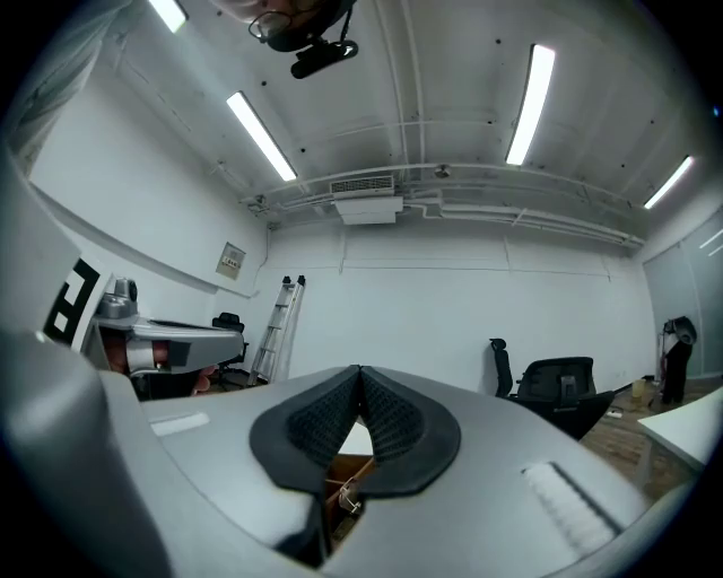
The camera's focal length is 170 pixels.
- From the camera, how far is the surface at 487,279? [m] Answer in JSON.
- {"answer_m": 2.16}
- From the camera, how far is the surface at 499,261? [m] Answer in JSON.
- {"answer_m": 2.17}
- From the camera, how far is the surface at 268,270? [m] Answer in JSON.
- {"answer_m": 3.35}
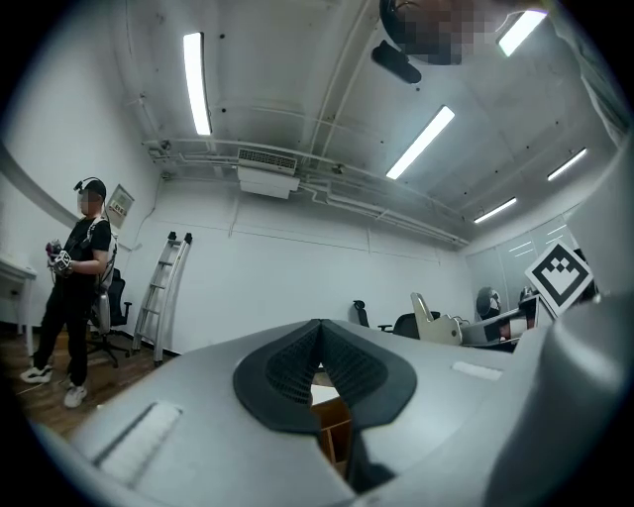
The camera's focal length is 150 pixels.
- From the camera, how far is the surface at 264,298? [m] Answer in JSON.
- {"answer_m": 2.16}
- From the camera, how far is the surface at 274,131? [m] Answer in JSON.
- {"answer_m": 1.86}
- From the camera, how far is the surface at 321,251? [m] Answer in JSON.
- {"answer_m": 2.63}
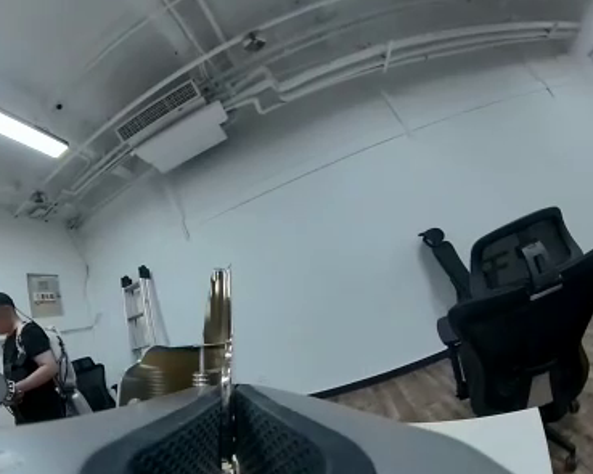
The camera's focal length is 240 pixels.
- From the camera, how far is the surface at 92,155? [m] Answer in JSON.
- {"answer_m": 2.04}
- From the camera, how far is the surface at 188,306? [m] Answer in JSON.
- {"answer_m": 2.41}
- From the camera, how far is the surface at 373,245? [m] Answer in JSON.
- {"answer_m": 2.32}
